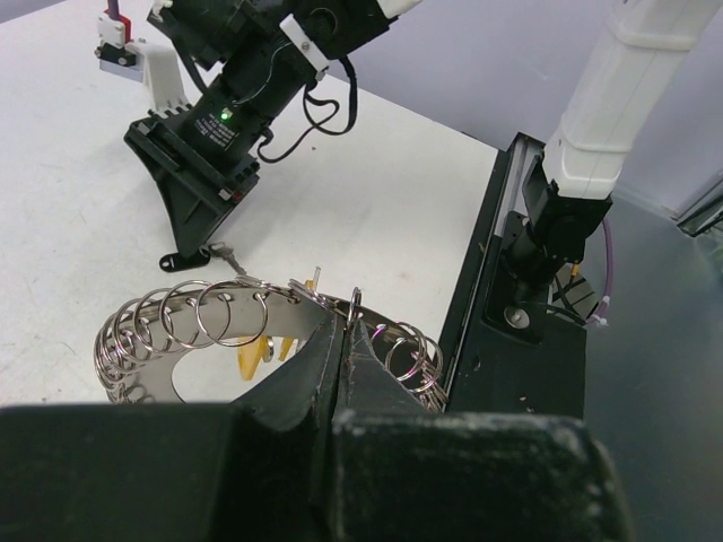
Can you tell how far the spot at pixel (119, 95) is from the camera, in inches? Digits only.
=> 22.7
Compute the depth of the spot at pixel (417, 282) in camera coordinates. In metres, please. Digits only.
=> 0.503
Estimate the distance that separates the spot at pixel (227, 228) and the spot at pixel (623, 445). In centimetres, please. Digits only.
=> 46.5
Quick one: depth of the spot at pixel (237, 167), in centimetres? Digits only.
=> 39.9
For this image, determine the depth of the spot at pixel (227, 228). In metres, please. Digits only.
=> 0.487
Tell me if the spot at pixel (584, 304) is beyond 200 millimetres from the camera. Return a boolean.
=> True
